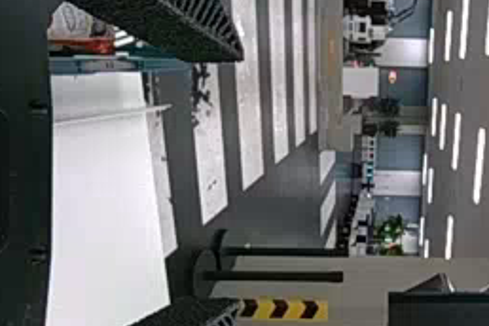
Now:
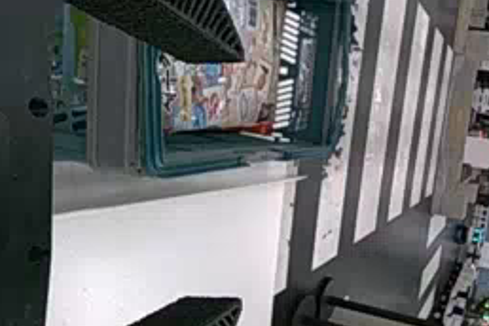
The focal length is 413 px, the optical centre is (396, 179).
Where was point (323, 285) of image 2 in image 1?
[218, 237]
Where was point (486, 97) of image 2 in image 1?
[356, 24]
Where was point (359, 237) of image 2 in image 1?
[247, 184]
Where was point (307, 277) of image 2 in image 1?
[200, 232]
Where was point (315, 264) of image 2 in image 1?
[205, 218]
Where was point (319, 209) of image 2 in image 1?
[197, 160]
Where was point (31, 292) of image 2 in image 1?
on the gripper
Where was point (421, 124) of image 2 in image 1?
[293, 57]
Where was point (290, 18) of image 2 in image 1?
out of view
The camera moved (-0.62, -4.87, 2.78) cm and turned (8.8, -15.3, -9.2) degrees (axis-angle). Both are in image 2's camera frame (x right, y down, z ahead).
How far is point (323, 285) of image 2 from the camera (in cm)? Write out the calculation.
Same point in image 1: (218, 237)
Lens distortion: small
With the camera's turn undone = (218, 237) rotated by (-8.8, 15.3, 9.2) degrees = (323, 277)
Shift in y = 277 - 285 = -8 px, too small to triangulate
Depth by eye: about 294.8 cm
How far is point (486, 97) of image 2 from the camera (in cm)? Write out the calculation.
Same point in image 1: (356, 24)
Lens distortion: small
With the camera's turn undone = (356, 24) rotated by (-8.8, 15.3, 9.2) degrees = (486, 96)
Shift in y = 96 - 97 = -1 px, too small to triangulate
Depth by eye: about 895.8 cm
